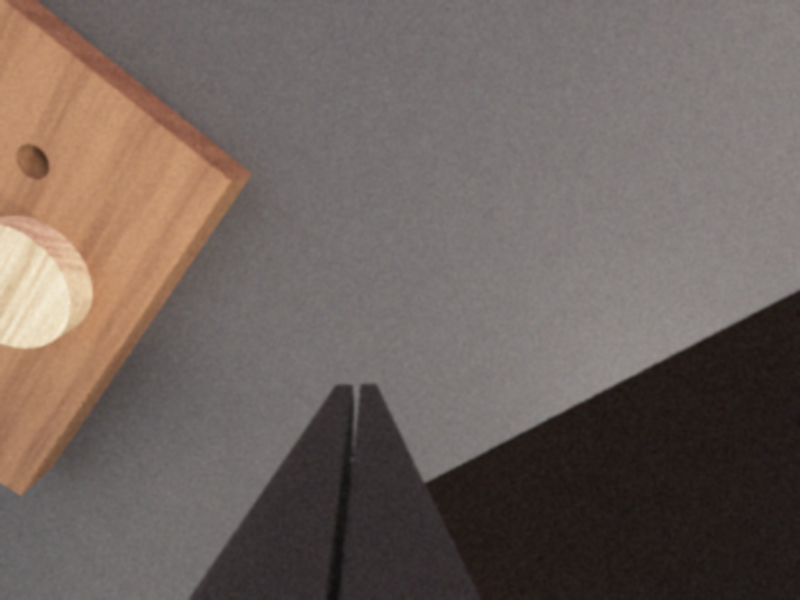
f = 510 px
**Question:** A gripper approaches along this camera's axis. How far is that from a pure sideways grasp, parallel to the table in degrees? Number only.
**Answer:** 68

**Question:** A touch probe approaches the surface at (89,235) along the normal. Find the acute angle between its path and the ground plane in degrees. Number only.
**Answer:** 90

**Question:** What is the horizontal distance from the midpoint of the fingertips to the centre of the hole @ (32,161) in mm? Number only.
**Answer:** 127

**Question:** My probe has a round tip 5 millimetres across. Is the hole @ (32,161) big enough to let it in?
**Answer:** yes

